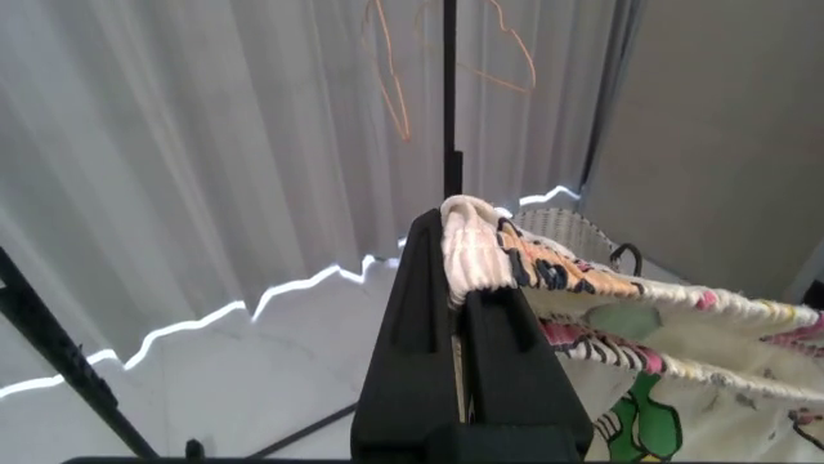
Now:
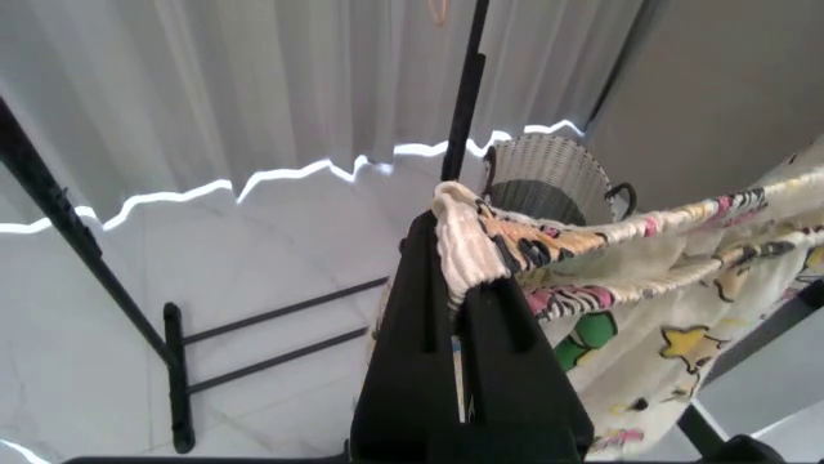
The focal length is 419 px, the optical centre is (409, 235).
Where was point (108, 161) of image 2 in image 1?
[126, 302]
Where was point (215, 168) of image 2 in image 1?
[228, 290]
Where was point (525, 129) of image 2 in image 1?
[521, 202]
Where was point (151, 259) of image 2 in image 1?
[171, 394]
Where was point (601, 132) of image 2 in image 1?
[597, 191]
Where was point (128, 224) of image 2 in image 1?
[148, 361]
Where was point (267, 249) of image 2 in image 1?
[285, 365]
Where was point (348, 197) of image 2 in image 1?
[360, 300]
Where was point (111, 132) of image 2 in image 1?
[127, 274]
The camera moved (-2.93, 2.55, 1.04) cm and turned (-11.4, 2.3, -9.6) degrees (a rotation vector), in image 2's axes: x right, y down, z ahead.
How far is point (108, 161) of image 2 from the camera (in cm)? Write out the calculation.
In image 1: (126, 302)
Lens distortion: small
With the camera's turn undone = (126, 302) rotated by (11.4, -2.3, 9.6) degrees = (101, 168)
Disparity in x = 101 - 108 = -7 px, too small to triangulate
Depth: about 128.5 cm
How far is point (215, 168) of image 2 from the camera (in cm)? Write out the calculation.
In image 1: (228, 290)
Lens distortion: small
With the camera's turn undone = (228, 290) rotated by (11.4, -2.3, 9.6) degrees = (208, 174)
Disparity in x = 208 - 215 = -7 px, too small to triangulate
Depth: about 143.7 cm
